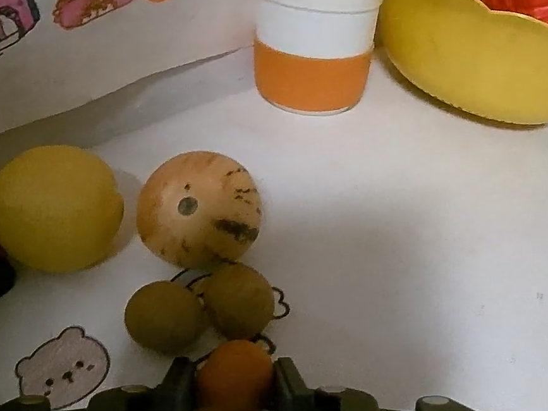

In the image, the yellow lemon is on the left.
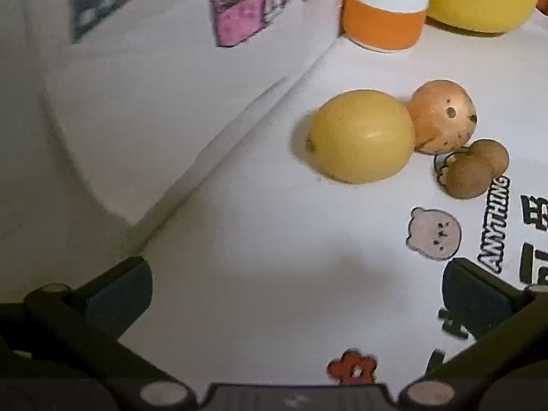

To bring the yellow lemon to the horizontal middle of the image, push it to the left.
